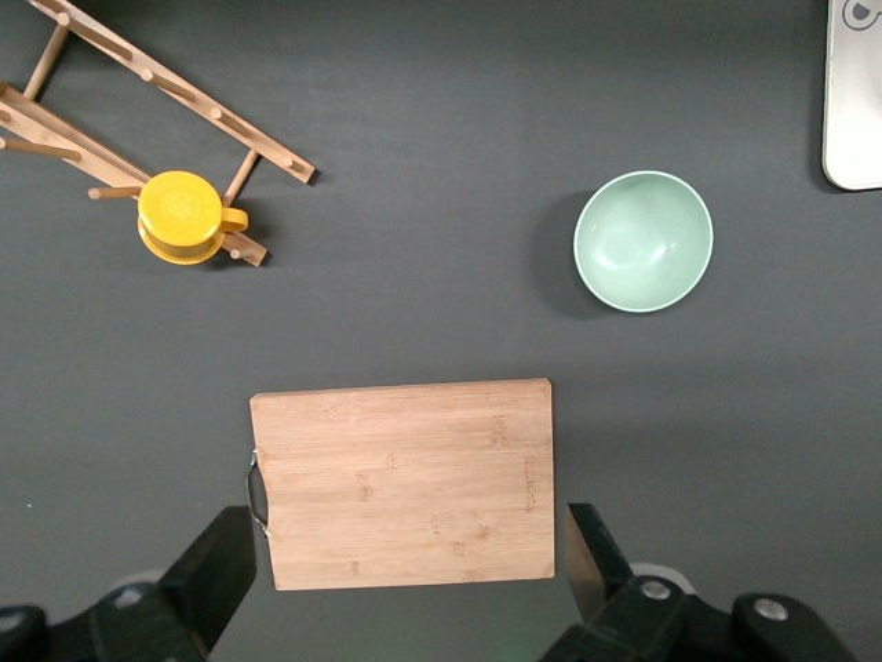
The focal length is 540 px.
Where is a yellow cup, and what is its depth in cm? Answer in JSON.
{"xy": [185, 221], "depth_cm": 46.0}
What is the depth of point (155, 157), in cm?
55.3
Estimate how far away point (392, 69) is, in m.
0.538
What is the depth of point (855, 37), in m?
0.525
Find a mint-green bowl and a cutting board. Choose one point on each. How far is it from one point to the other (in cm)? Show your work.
Mint-green bowl: pixel (644, 231), depth ≈ 55.2 cm
Cutting board: pixel (400, 486), depth ≈ 60.4 cm
Gap across the image ≈ 37.9 cm
Depth gap = 60.4 − 55.2 = 5.2 cm
Straight-line distance = √(gap across the image² + depth gap²) = √(37.9² + 5.2²) = 38.3 cm
